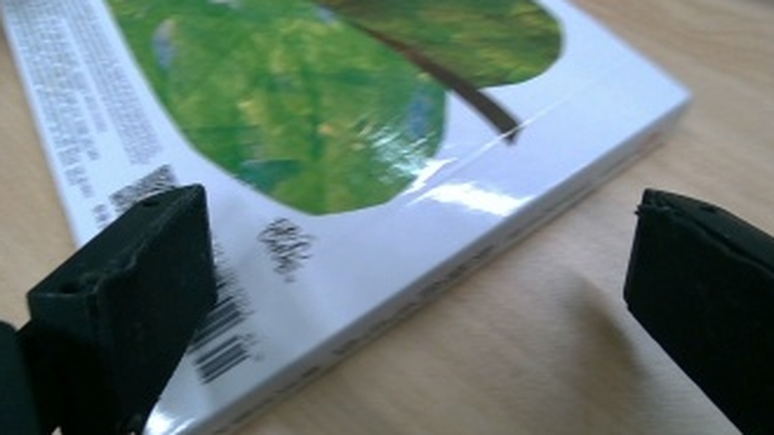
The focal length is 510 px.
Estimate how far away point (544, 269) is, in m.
0.113
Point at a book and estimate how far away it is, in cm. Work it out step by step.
Location: (330, 64)
Opposite edges: (68, 213), (603, 27)
Apparent size = sqrt((603 - 68)^2 + (213 - 27)^2) = 566 px
True size: about 13.1 cm
Depth = focal length * true size / apparent size = 510 * 13.1 / 566 = 11.8 cm
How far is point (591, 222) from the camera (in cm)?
11.6
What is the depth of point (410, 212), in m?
0.108
